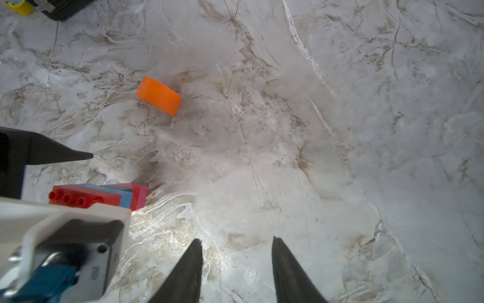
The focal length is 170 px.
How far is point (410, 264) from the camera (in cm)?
23.4
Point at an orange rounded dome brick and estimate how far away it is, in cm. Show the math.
Pixel: (155, 93)
Opposite edges: (154, 105), (164, 85)
Apparent span = sqrt((164 - 154)**2 + (105 - 85)**2) = 22 px
True span ~ 3.1 cm
Distance = focal length * true span / apparent span = 170 * 3.1 / 22 = 24.0 cm
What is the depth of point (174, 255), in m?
0.257
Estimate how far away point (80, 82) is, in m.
0.299
